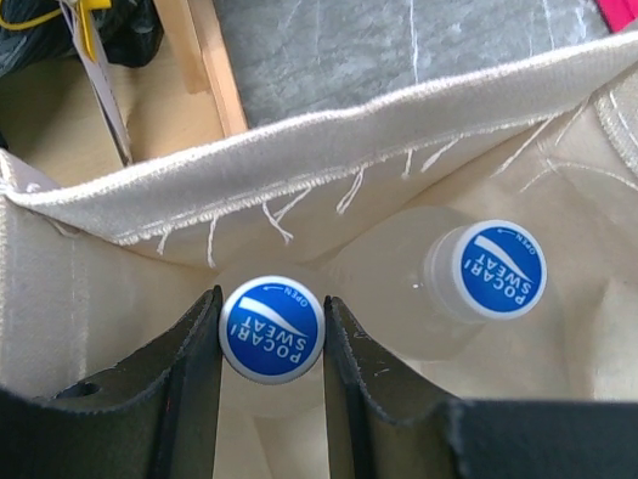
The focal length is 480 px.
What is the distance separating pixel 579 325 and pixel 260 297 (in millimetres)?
125

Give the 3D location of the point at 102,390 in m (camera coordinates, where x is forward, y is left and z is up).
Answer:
(0.072, 0.034, -0.024)

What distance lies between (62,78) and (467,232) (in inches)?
12.80

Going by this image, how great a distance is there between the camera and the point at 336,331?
0.366 feet

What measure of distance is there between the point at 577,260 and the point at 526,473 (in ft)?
0.506

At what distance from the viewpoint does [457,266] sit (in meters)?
0.139

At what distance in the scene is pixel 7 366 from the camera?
0.254 ft

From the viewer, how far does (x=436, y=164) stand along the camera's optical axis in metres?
0.137

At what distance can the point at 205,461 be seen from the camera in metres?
0.095

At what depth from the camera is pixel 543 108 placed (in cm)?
12.1

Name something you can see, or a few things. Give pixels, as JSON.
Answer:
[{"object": "clear Pocari Sweat bottle", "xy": [272, 330]}]

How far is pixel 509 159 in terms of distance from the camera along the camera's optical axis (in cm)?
15.3

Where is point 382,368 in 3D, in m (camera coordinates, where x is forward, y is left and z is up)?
(0.088, -0.012, -0.024)

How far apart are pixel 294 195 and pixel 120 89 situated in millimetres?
283

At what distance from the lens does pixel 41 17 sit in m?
0.231

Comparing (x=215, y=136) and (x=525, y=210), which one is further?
(x=215, y=136)

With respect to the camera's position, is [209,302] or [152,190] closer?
[152,190]

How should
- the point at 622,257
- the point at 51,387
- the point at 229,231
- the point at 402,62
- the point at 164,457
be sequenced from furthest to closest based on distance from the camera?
1. the point at 402,62
2. the point at 622,257
3. the point at 229,231
4. the point at 51,387
5. the point at 164,457
